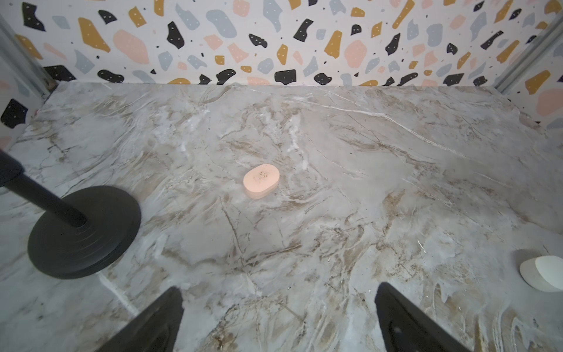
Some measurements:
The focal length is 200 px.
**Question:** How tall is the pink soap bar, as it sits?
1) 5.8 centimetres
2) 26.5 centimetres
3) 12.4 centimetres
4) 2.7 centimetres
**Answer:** 4)

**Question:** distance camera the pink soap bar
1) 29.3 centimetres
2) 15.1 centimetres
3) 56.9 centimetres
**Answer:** 1)

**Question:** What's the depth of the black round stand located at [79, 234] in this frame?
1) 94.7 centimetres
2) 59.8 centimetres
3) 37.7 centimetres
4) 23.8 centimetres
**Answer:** 4)

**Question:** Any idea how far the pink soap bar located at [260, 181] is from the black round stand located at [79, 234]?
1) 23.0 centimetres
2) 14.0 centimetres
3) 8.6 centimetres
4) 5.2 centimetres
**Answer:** 1)

